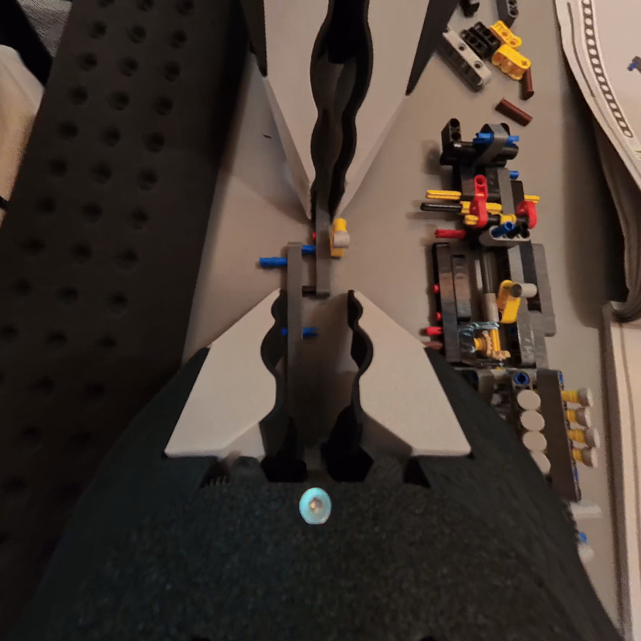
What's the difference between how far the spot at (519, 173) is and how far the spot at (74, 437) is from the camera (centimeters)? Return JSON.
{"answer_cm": 5.1}
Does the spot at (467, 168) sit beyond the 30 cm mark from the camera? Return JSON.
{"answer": false}
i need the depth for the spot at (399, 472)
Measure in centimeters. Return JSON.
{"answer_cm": 5.8}
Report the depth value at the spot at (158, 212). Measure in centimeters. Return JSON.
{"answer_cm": 13.8}
